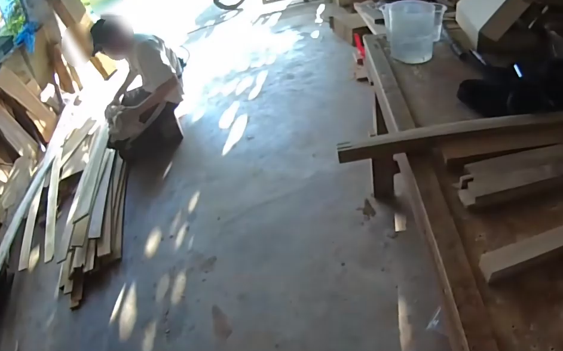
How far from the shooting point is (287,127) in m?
1.994

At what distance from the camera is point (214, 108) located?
234.9cm

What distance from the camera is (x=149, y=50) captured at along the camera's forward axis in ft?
5.990

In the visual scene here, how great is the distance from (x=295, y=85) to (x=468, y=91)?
1622 mm

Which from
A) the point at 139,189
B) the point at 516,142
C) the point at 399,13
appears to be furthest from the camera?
the point at 139,189

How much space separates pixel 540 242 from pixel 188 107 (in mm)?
2250

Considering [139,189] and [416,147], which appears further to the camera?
[139,189]

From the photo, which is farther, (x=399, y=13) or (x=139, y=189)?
(x=139, y=189)

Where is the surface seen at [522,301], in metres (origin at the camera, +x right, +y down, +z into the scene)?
(0.351, 0.185, 0.436)

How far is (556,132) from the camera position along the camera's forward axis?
612 mm

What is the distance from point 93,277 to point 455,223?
1544 mm

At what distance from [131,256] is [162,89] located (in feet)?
2.981

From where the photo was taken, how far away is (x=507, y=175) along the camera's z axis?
579mm

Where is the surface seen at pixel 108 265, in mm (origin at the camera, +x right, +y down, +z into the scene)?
(-844, 386, 1579)

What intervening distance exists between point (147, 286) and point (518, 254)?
4.601 feet

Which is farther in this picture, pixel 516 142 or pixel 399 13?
pixel 399 13

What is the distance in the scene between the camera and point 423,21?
3.034 ft

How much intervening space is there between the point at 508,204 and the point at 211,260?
3.723 ft

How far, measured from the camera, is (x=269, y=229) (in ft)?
4.772

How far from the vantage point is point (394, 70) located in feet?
3.171

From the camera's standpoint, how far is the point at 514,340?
40.1 centimetres

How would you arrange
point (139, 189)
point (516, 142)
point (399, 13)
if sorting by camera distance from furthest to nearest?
point (139, 189) > point (399, 13) > point (516, 142)

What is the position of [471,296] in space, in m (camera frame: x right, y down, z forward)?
(0.270, 0.175, 0.461)
